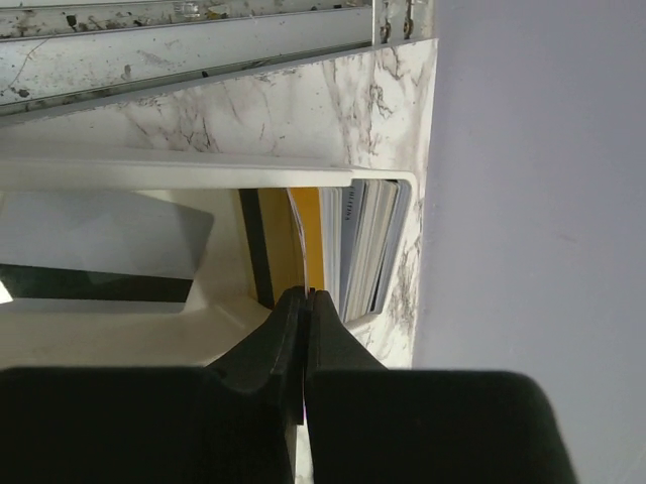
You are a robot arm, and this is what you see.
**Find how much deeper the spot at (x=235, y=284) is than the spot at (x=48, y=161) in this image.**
13.4 centimetres

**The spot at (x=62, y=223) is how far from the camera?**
15.3 centimetres

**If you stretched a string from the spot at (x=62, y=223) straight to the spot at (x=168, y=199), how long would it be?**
4.4 centimetres

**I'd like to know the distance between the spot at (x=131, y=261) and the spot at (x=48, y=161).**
9.3 centimetres

